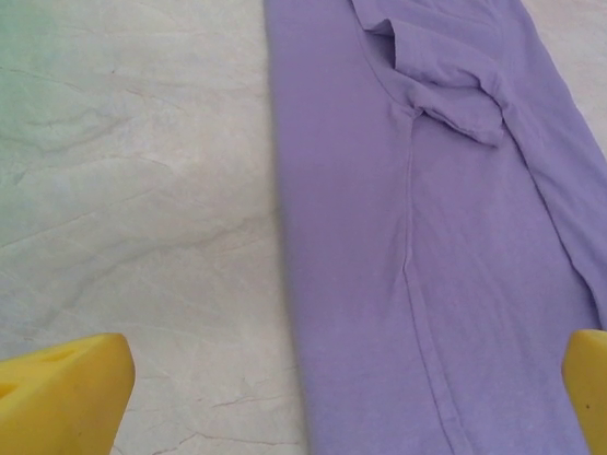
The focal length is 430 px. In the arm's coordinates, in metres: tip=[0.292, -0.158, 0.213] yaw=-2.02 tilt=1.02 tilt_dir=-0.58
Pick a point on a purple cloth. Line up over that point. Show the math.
Purple cloth: at (463, 231)
Where the gripper would land: (283, 419)
Error right in the picture ≈ 0.131 m
Error up in the picture ≈ 0.131 m
Picture right, in the arm's axes = (cos(yaw), sin(yaw)) = (cos(-2.02), sin(-2.02)) = (-0.434, -0.901)
Picture up, in the arm's axes = (-sin(yaw), cos(yaw)) = (0.901, -0.434)
Move = error right · picture right + error up · picture up = 0.131 · (-0.434, -0.901) + 0.131 · (0.901, -0.434) = (0.061, -0.175) m
New position = tip + move = (0.292, -0.158) + (0.061, -0.175) = (0.353, -0.333) m
Distance to move = √(0.061² + (-0.175)²) = 0.185 m
Lined up to begin with (within 0.02 m)? 0.185 ≥ 0.02, so no
